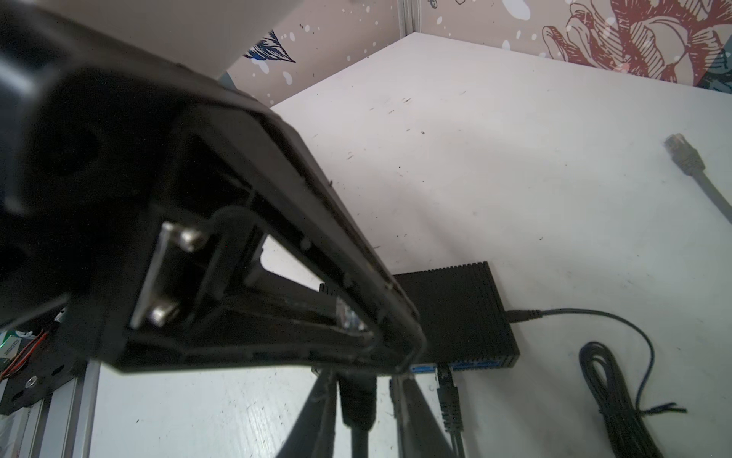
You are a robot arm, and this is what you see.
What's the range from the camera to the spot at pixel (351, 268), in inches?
2.5 in
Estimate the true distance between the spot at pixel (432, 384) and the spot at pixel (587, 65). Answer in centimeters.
52.5 cm
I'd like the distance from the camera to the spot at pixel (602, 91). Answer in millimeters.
341 mm
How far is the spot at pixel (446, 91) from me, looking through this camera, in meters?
0.428 m
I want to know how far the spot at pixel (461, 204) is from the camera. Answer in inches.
10.9 in
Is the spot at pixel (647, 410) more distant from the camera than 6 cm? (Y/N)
Y
